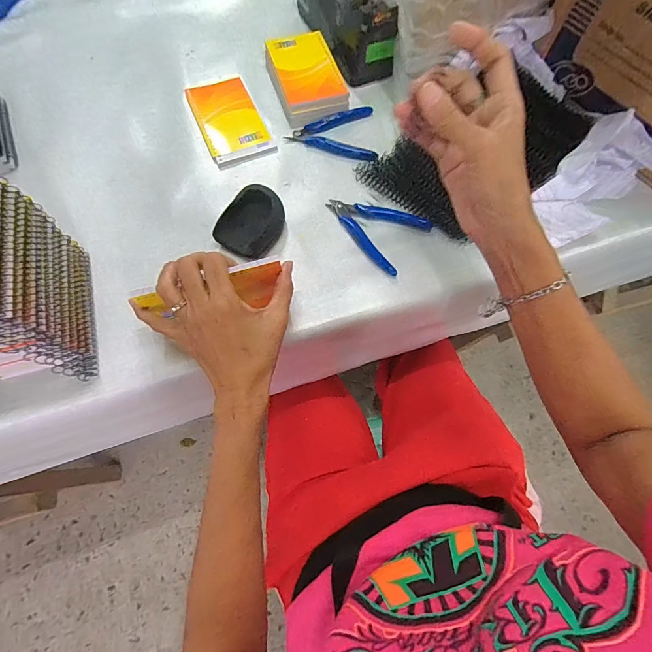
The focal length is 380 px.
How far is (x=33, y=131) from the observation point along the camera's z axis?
1.568 feet

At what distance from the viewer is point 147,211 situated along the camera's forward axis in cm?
44.6

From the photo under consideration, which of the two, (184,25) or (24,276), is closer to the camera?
(24,276)

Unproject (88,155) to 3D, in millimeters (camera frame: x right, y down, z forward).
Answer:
(-295, -212, 470)

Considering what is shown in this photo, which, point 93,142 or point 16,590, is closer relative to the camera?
point 93,142

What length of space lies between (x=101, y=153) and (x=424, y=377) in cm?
54.8

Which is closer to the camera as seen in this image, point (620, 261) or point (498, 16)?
point (498, 16)

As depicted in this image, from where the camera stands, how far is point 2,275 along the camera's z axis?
287 millimetres

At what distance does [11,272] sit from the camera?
0.972ft

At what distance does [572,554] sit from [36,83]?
0.78m

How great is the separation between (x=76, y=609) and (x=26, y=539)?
0.706 ft

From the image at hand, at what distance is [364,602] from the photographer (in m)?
0.29

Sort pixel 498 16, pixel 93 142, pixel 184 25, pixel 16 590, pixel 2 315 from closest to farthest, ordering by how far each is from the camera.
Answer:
pixel 2 315
pixel 498 16
pixel 93 142
pixel 184 25
pixel 16 590

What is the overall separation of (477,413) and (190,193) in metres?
0.49

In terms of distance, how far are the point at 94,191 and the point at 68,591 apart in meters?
1.02

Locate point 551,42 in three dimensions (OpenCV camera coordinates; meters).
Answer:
(0.284, -0.359, 0.477)

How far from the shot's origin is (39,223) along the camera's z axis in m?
0.34

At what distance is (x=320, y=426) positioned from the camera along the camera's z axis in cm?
55.0

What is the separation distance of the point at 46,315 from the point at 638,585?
45.7 centimetres

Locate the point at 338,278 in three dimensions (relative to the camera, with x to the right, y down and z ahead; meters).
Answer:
(0.014, -0.053, 0.421)

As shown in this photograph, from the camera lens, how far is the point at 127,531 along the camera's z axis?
3.281 feet

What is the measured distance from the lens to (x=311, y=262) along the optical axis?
1.407 feet

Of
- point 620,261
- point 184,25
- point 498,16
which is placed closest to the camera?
point 498,16
